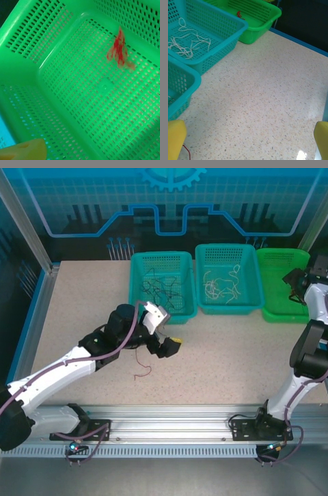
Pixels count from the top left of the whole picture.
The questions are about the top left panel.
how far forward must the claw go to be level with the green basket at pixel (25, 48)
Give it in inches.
8.9 in
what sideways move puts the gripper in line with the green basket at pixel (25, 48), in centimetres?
15.2 cm left
